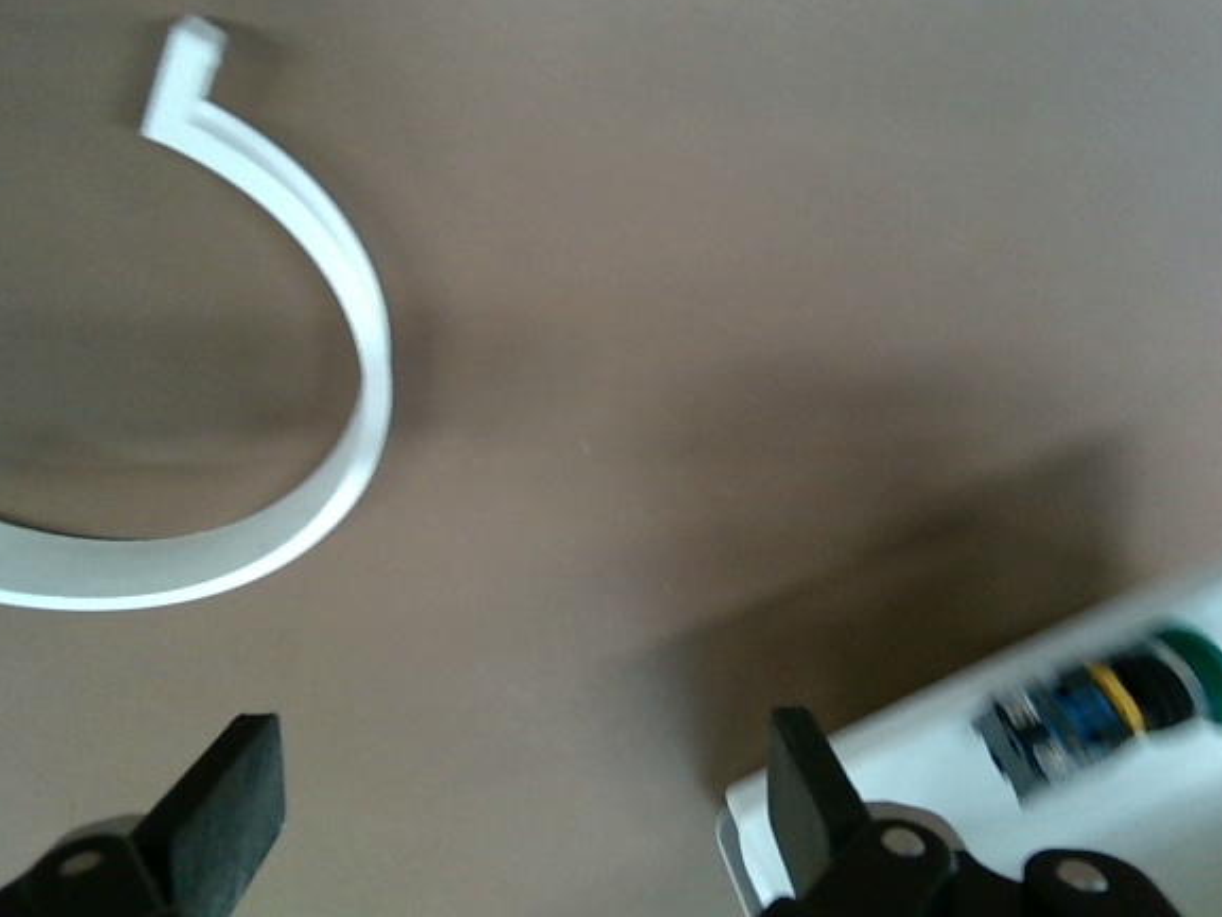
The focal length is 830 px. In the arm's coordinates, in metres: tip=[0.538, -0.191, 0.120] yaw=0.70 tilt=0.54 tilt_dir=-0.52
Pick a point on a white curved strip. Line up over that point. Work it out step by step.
White curved strip: at (11, 565)
Spot straight below the gripper: (465, 392)
Gap right in the image ≈ -0.146 m
Gap up in the image ≈ -0.032 m
Image right, in the arm's axes = (cos(yaw), sin(yaw)) = (cos(0.70), sin(0.70)) = (0.765, 0.644)
Image up, in the arm's axes = (-sin(yaw), cos(yaw)) = (-0.644, 0.765)
Move = gap right × image right + gap up × image up = -0.146 × (0.765, 0.644) + (-0.032) × (-0.644, 0.765) = (-0.091, -0.119) m
Target = tip + move = (0.538, -0.191) + (-0.091, -0.119) = (0.447, -0.310) m
Distance to move = √((-0.091)² + (-0.119)²) = 0.150 m
Lined up to begin with (within 0.02 m)? 0.150 ≥ 0.02, so no
